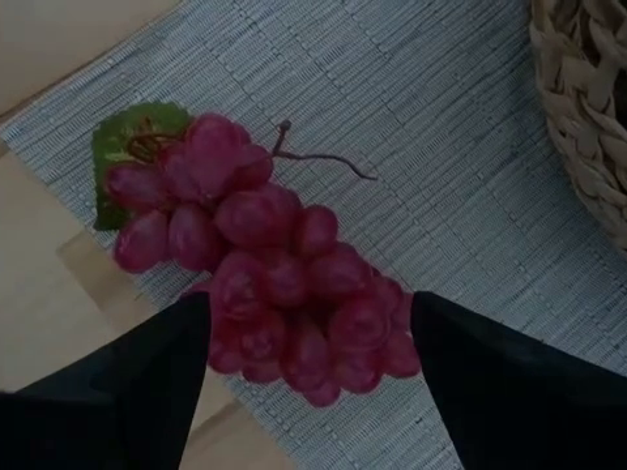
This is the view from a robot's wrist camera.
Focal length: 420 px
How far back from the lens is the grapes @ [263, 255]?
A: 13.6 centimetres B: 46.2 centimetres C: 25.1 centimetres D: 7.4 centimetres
A: 13.6 centimetres
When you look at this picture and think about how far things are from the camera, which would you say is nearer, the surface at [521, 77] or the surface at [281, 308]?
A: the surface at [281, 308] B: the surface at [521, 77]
A: the surface at [281, 308]
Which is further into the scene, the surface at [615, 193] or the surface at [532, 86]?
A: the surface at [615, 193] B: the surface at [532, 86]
B: the surface at [532, 86]
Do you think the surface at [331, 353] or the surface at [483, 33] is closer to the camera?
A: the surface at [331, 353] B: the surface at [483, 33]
A: the surface at [331, 353]
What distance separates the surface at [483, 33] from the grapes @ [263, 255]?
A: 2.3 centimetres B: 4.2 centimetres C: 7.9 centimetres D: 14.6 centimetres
D: 14.6 centimetres
